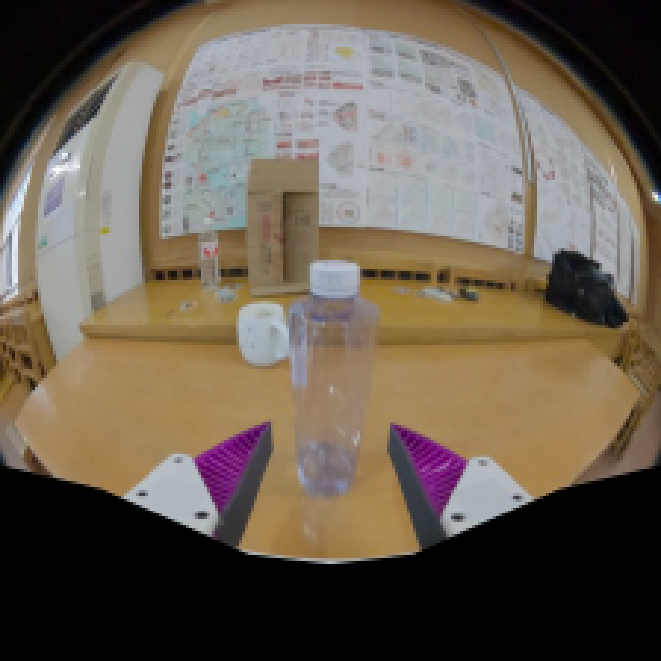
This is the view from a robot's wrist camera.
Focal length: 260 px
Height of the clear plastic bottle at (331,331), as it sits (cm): 22.8
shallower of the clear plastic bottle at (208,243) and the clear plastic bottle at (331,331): clear plastic bottle at (331,331)
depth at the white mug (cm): 42.7
